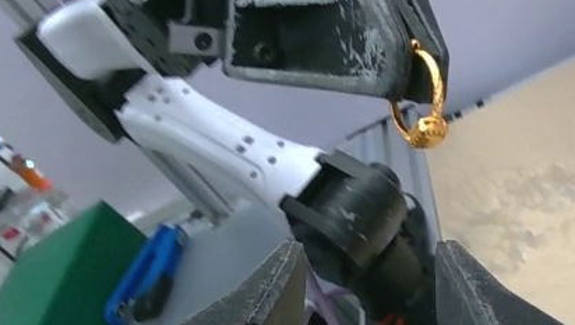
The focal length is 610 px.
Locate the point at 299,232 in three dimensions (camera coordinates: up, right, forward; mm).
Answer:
(-53, 10, 458)

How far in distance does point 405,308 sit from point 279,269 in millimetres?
406

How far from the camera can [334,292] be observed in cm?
57.3

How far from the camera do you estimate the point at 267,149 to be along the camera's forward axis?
19.28 inches

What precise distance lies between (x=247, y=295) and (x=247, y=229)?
27.33 inches

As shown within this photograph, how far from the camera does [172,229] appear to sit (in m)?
0.873

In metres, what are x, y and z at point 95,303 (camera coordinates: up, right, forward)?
(-0.183, -0.244, 0.816)

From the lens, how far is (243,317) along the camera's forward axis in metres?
0.095

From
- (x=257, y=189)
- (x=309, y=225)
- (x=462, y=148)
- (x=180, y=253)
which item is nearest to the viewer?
(x=309, y=225)

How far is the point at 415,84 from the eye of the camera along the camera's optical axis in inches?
5.32

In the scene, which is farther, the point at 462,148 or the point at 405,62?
the point at 462,148

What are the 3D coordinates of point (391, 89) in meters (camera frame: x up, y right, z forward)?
(0.016, 0.023, 0.134)

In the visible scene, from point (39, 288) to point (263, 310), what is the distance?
80.2cm

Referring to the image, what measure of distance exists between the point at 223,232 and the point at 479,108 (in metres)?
0.374

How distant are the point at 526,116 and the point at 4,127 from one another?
2.402 ft

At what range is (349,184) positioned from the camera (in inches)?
17.92

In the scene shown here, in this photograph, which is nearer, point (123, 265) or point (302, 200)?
point (302, 200)

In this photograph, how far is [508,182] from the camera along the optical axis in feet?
1.848

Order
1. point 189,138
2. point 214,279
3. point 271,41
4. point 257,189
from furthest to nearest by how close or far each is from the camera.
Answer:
1. point 214,279
2. point 189,138
3. point 257,189
4. point 271,41

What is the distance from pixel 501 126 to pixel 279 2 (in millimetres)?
510

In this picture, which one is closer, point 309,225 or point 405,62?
point 405,62

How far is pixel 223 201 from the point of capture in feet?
2.804

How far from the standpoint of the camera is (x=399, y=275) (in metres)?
0.485
